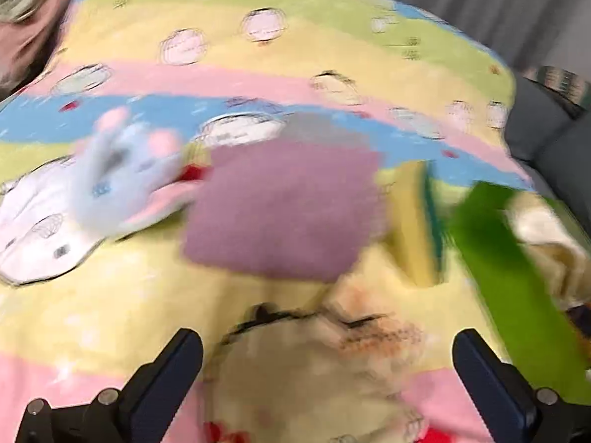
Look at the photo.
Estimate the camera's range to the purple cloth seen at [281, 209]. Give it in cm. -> 20.0cm
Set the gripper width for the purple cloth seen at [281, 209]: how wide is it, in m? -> 0.128m
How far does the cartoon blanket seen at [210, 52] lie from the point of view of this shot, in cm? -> 40.8cm
